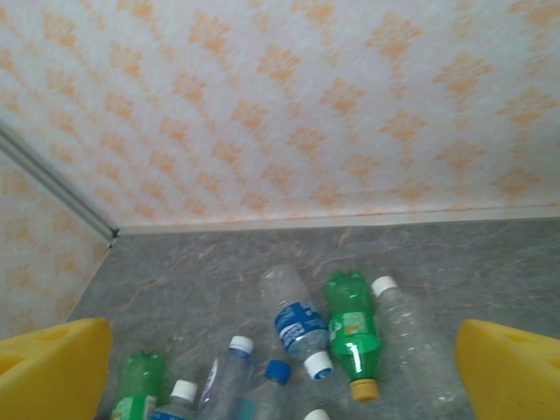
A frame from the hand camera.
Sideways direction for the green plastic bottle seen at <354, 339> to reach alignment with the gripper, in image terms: left.
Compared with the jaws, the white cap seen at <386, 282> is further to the right in the image.
